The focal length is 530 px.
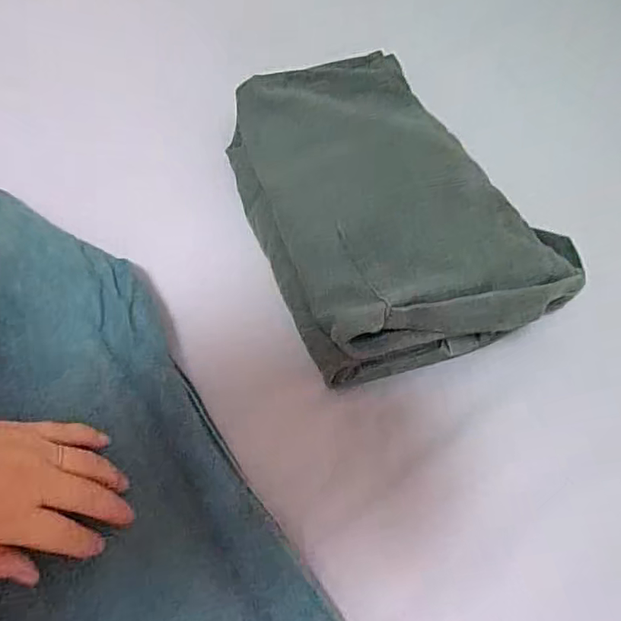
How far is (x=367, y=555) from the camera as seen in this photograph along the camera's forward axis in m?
0.407

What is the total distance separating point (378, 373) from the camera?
1.474ft

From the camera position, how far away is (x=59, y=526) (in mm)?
341

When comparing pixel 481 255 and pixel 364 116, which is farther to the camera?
pixel 364 116

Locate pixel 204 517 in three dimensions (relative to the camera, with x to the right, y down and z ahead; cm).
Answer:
(-8.0, 15.6, 39.9)

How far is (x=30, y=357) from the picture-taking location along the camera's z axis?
1.346 feet

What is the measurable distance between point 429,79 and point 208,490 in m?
0.998

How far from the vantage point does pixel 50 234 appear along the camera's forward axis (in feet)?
1.557

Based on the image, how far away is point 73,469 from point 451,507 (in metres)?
0.284

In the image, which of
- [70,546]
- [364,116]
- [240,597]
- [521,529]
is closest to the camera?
[70,546]

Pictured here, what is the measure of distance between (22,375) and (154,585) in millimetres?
186

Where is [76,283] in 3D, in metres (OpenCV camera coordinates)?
(-0.194, -0.022, 0.438)

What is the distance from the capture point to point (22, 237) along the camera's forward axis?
468 millimetres

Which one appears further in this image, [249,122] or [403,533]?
[249,122]

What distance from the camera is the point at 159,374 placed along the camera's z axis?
1.369 ft

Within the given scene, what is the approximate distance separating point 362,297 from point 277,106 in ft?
0.781

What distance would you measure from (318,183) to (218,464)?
0.789 ft

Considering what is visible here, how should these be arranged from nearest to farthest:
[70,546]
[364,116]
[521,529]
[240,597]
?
1. [70,546]
2. [240,597]
3. [521,529]
4. [364,116]

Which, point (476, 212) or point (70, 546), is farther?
point (476, 212)

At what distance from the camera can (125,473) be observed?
40.4 cm

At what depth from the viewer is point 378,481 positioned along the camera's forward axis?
16.51 inches

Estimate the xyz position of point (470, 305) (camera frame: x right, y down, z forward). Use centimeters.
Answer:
(10.9, -0.3, 35.8)

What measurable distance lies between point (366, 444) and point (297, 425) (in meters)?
0.061
